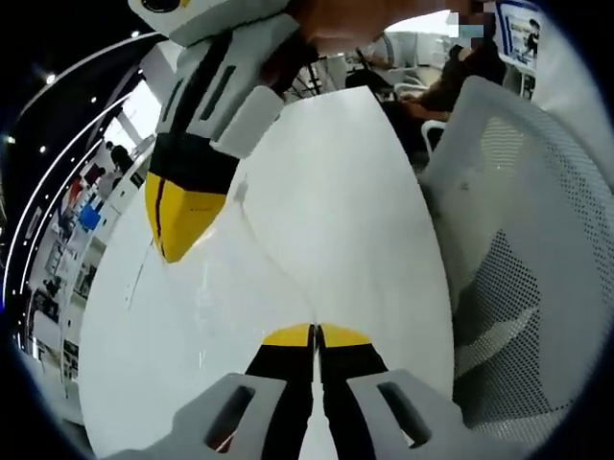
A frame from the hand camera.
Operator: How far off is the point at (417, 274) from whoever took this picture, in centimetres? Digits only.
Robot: 17.6
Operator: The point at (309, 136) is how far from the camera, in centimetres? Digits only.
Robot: 42.6
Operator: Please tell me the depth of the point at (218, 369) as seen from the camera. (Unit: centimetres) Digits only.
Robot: 18.3
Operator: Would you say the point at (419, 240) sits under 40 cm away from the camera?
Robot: yep
